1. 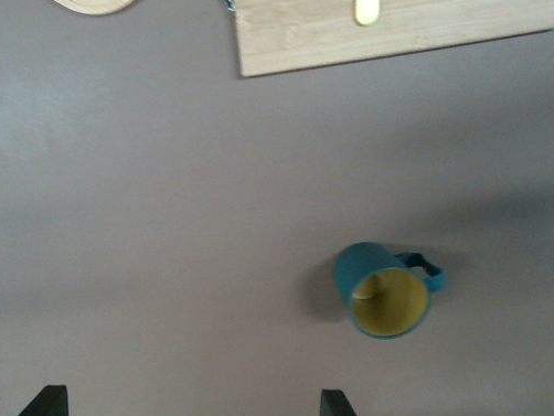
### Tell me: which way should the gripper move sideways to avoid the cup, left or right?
left

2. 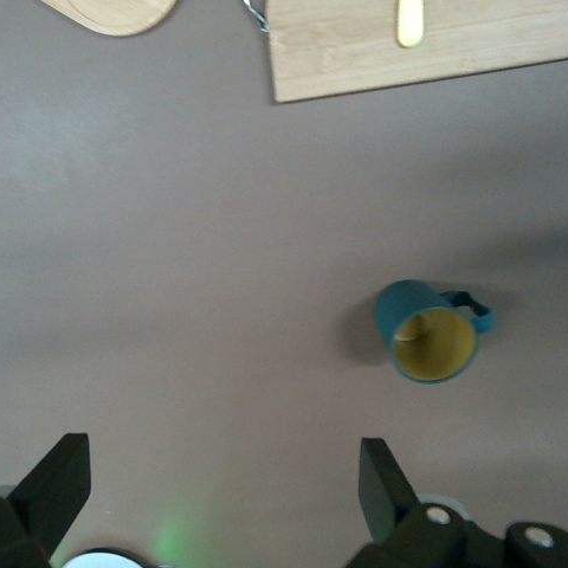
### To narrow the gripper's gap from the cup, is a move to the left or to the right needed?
right

